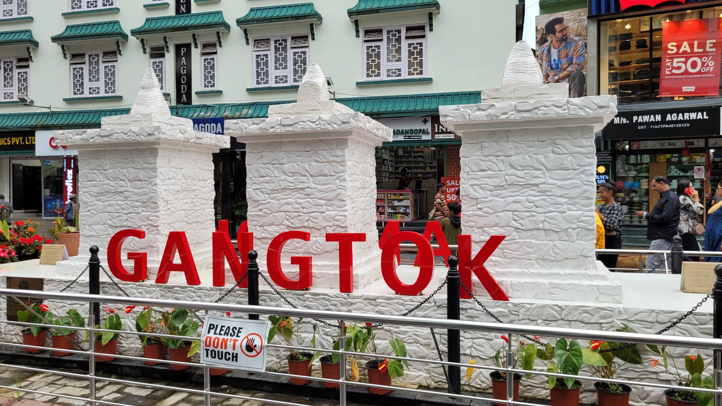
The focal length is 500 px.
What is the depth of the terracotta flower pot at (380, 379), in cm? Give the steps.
Endpoints: (378, 360), (378, 394)
Real size ~ 33.7 cm
Size in pixels = 394 - 360 = 34 px
Depth = focal length * real size / size in pixels = 500 * 33.7 / 34 = 495.6 cm
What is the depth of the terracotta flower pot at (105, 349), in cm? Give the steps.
Endpoints: (111, 339), (111, 360)
Real size ~ 26.2 cm
Size in pixels = 360 - 339 = 21 px
Depth = focal length * real size / size in pixels = 500 * 26.2 / 21 = 623.8 cm
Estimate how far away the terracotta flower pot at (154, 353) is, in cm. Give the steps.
Endpoints: (154, 342), (153, 365)
Real size ~ 26.1 cm
Size in pixels = sqrt((154 - 153)**2 + (365 - 342)**2) = 23 px
Depth = focal length * real size / size in pixels = 500 * 26.1 / 23 = 567.4 cm
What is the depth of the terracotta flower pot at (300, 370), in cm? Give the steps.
Endpoints: (300, 352), (300, 385)
Real size ~ 34.1 cm
Size in pixels = 385 - 352 = 33 px
Depth = focal length * real size / size in pixels = 500 * 34.1 / 33 = 516.7 cm
